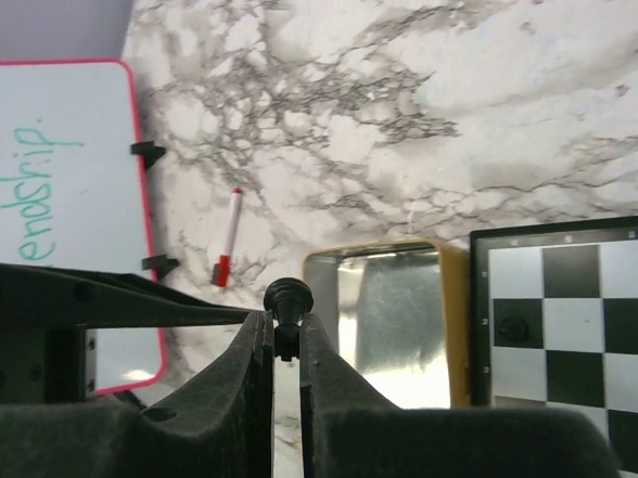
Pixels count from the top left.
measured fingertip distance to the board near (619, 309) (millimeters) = 218
